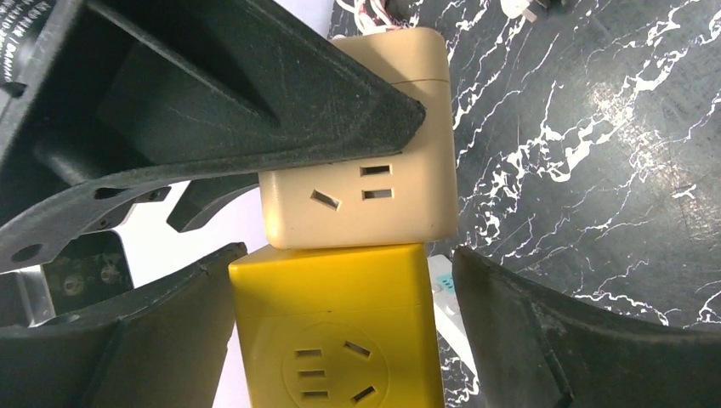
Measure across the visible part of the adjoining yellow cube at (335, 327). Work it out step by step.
Actual span ≈ 5.6 cm
Endpoints: (238, 330), (433, 325)
Span in pixels = √((433 - 238)² + (330 - 325)²) = 195 px
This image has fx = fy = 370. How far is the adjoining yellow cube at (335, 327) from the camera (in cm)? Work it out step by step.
Distance from the camera = focal length · actual span / span in pixels = 370 · 5.6 / 195 = 10.6 cm
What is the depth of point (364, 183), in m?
0.10
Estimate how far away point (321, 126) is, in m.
0.09
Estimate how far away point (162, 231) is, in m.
0.73
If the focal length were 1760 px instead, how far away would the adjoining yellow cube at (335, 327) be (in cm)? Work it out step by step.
Distance from the camera = focal length · actual span / span in pixels = 1760 · 5.6 / 195 = 50.5 cm
